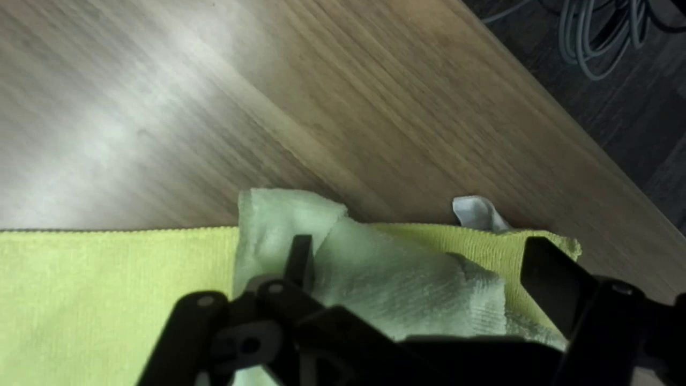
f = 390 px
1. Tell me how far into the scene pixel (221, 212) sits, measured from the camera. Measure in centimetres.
18.4
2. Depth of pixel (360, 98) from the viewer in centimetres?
19.6
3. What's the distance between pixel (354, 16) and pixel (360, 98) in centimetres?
4.0
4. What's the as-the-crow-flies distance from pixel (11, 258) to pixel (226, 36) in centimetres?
13.2
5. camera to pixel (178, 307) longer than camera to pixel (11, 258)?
no
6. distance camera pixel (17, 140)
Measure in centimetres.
16.7
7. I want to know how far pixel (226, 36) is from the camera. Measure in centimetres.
18.2
